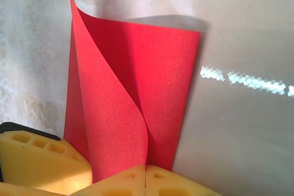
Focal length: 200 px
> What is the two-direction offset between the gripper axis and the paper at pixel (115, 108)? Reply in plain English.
The planar move that aligns the end effector with the paper at pixel (115, 108) is 0.6 in left and 1.0 in up.
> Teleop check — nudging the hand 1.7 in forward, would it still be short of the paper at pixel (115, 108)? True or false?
false
